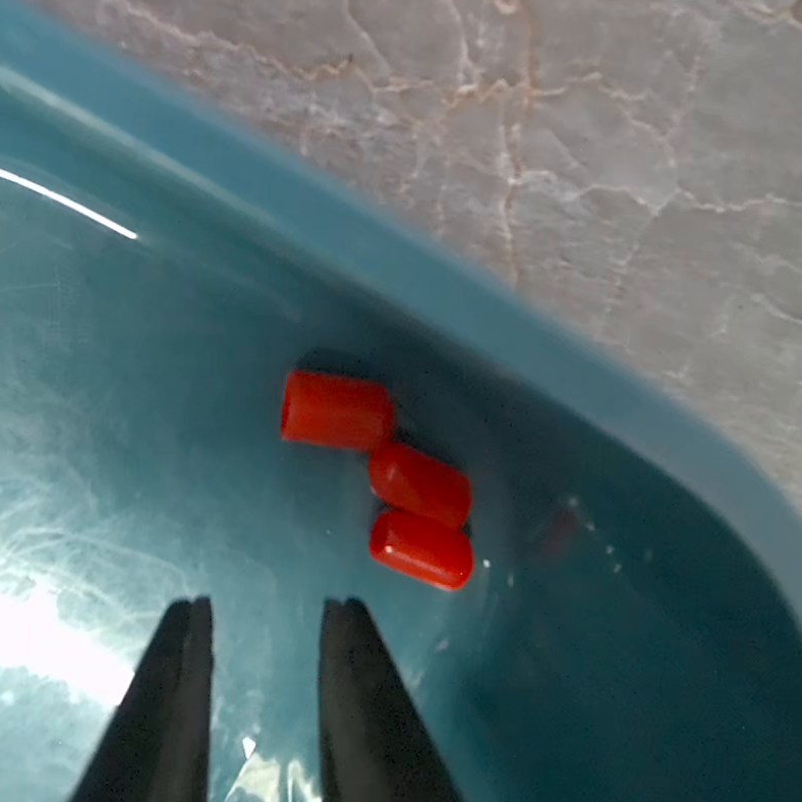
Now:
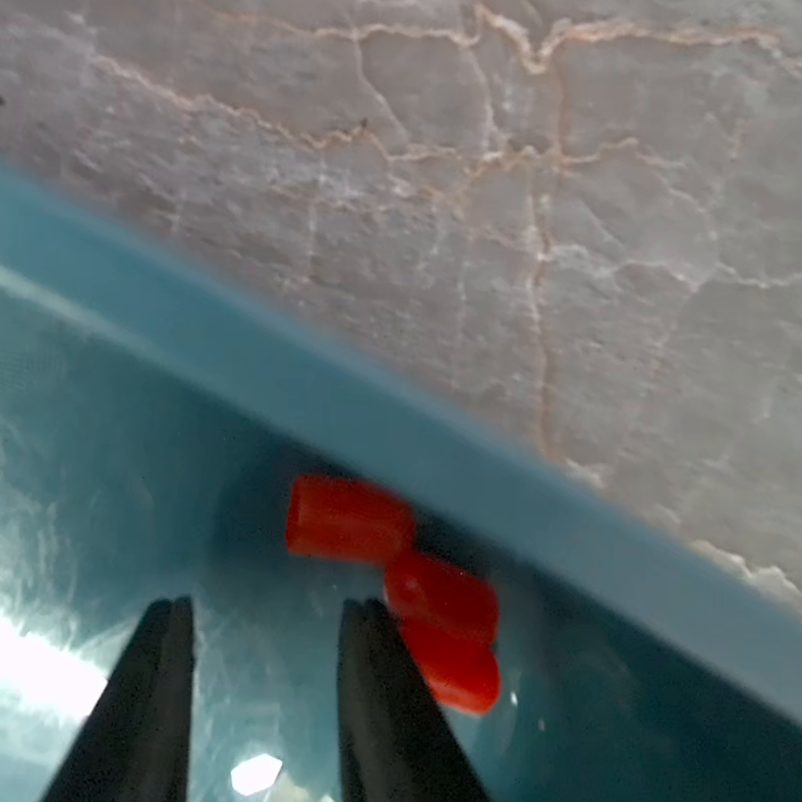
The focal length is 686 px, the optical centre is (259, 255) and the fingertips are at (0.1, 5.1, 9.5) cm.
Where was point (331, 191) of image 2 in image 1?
[321, 120]
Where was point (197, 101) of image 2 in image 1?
[200, 37]
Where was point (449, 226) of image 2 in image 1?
[428, 152]
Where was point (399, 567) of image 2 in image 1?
[381, 455]
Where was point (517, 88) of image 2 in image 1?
[490, 26]
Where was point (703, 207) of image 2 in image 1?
[663, 136]
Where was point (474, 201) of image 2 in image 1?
[451, 129]
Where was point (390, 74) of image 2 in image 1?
[373, 14]
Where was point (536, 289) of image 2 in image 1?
[508, 211]
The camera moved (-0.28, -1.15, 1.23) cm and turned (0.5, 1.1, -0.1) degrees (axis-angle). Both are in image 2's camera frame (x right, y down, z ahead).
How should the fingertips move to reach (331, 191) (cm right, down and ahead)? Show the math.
In image 1: (321, 120)
Lens distortion: small
Without the rotation = (321, 120) rotated by (-0.5, -1.1, 0.1) degrees = (308, 127)
Parallax in y = 127 − 191 = -64 px
Pixels from centre = 127 − 255 = -128 px
Depth = (focal length × move down − pixels from centre × move ahead) / parallax = (686 × (-1.15) − (-128) × 1.23) / (-64) = (-788.9 − (-157.44)) / (-64) = -631.46 / (-64) = 9.9 cm
Right of the camera = (x − centre x) × depth / focal length = (331 − 259) × 9.9 / 686 = 1.0 cm
Down from the camera = (y − centre y) × depth / focal length = (191 − 255) × 9.9 / 686 = -0.9 cm
Offset = (right, down, depth) − fingertips = (1.0, -0.9, 9.9) − (0.1, 5.1, 9.5) = (0.9, -6.0, 0.4) cm
Between the fingers? no
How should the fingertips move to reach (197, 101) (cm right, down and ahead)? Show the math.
In image 1: (200, 37)
Lens distortion: small, but non-square pixels can throw off triangulation
Estimated depth ≈ 10.1 cm
Right of the camera ≈ -0.9 cm
Down from the camera ≈ -2.1 cm
Offset = (right, down, depth) − fingertips = (-0.9, -2.1, 10.1) − (0.1, 5.1, 9.5) = (-1.0, -7.2, 0.6) cm
Between the fingers? no
